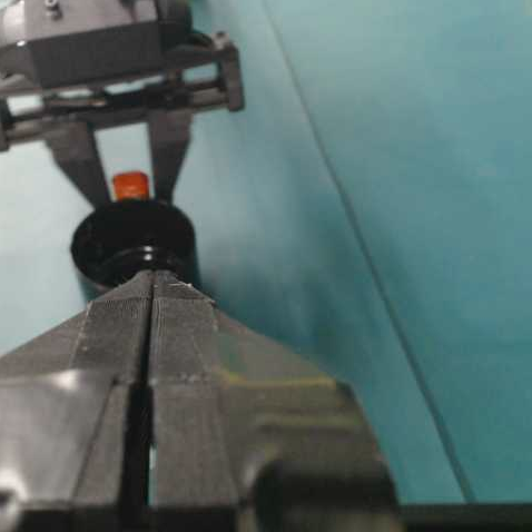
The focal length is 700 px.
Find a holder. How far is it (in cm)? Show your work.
Position in the image: (133, 239)
Edge pixels: (70, 245), (194, 239)
Span in the image = √((194 - 70)² + (245 - 239)²) = 124 px
True span ≈ 7.2 cm
Depth = focal length × true span / span in the image = 700 × 7.2 / 124 = 40.6 cm
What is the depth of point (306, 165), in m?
0.52
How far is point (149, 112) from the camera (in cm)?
37.3
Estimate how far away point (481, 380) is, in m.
0.39
